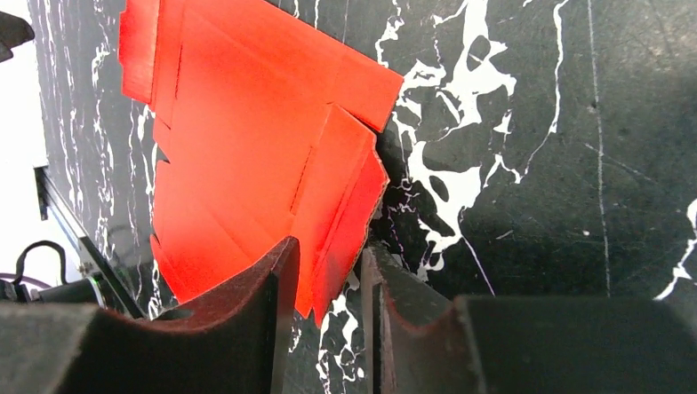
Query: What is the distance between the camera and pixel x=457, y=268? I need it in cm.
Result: Around 12.9 cm.
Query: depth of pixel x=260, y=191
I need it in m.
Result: I'd say 0.197 m.
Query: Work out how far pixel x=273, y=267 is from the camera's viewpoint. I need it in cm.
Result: About 10.6 cm from the camera.
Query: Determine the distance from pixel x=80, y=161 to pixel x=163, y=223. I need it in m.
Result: Best guess: 0.227 m.
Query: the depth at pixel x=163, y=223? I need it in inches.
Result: Depth: 11.5 in.
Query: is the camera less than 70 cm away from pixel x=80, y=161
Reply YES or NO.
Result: YES
